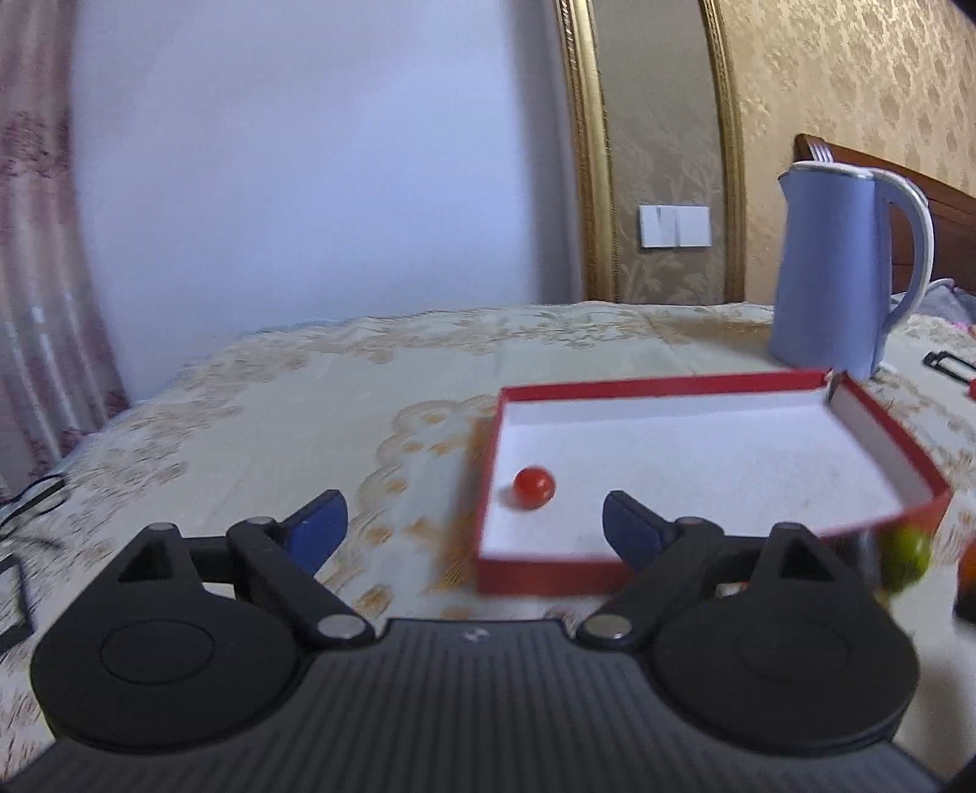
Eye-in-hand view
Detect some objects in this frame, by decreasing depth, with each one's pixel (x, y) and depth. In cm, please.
- white wall switch: [693, 222], 86.1 cm
- white wall switch: [658, 223], 85.9 cm
- blue electric kettle: [833, 310], 36.3 cm
- red and white box: [746, 454], 29.6 cm
- red cherry tomato: [533, 487], 27.0 cm

